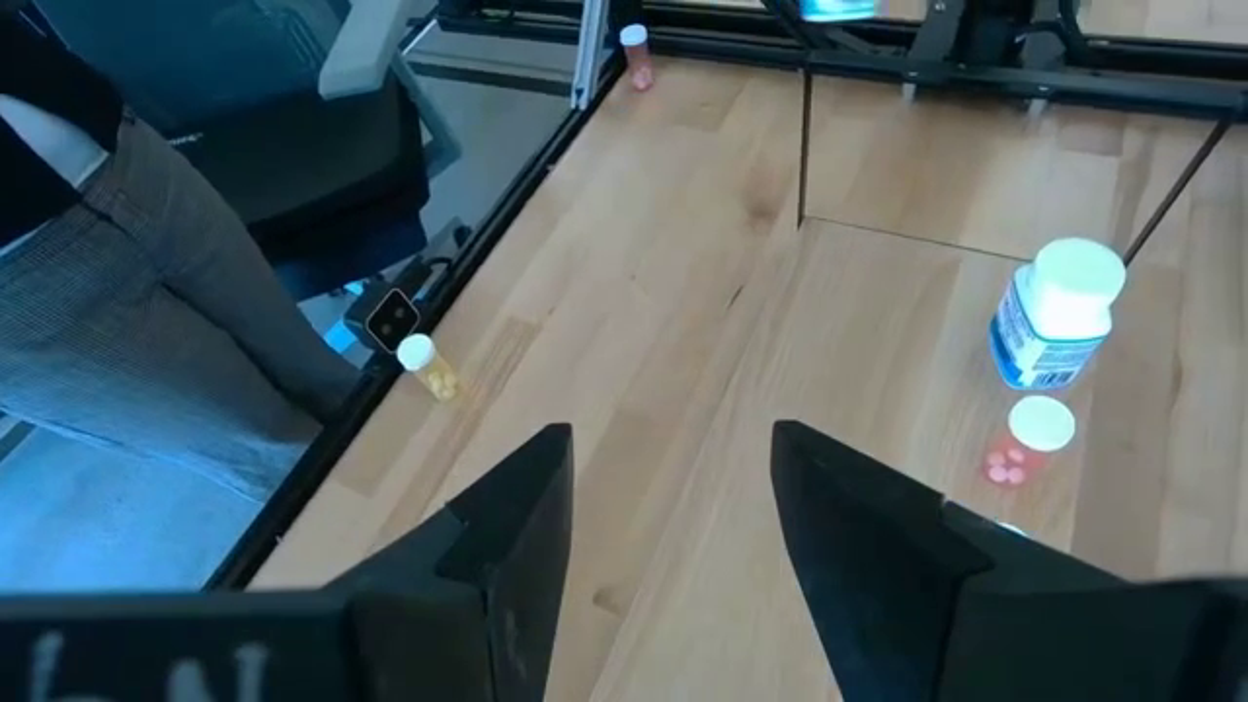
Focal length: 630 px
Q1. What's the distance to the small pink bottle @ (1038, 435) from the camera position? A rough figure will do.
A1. 30 cm

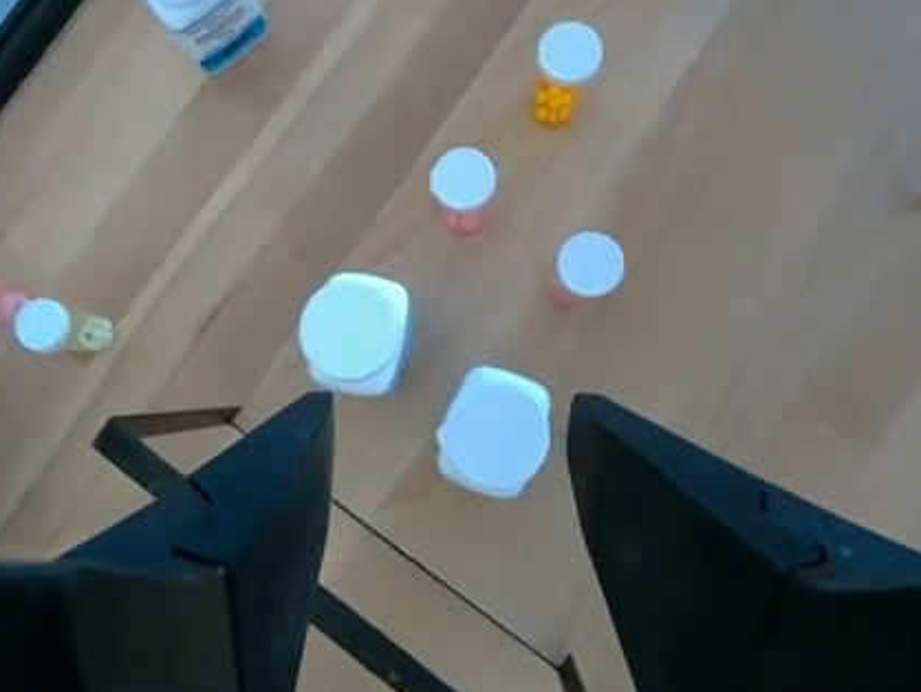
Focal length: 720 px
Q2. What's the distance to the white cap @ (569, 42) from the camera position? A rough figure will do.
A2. 30 cm

